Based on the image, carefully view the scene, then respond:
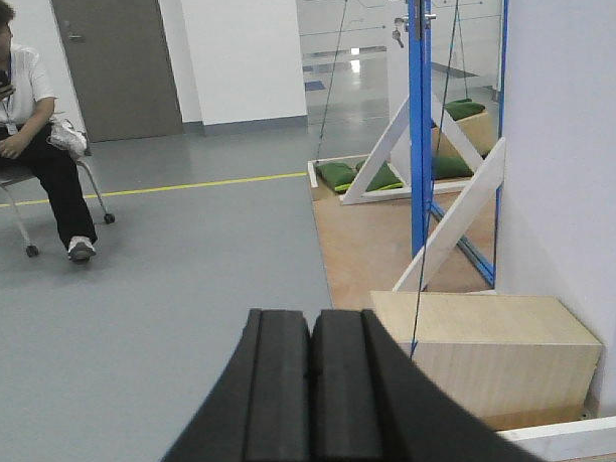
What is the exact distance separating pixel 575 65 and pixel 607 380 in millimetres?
714

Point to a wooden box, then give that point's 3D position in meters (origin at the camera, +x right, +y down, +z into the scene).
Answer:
(491,351), at (0.407, 0.268, 1.114)

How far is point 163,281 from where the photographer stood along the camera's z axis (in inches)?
86.60

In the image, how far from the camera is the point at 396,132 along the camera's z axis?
2.590m

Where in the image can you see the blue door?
[421, 140]

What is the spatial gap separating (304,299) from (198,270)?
588 mm

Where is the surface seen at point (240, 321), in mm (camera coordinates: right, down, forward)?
(-253, 338, 1863)

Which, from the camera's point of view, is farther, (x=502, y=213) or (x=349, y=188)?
(x=349, y=188)

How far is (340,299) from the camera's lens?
74.29 inches

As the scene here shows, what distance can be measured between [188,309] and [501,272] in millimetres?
1166

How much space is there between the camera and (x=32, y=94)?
230.3 cm

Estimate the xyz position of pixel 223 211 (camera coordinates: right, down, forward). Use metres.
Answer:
(-0.492, -0.112, 2.905)

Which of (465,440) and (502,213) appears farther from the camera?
(502,213)

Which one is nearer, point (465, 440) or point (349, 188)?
point (465, 440)

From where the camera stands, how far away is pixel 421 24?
1568 millimetres

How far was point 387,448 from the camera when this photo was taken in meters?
0.078

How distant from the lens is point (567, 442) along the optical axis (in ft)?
3.691

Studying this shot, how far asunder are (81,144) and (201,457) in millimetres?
2762

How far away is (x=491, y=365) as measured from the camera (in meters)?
1.130
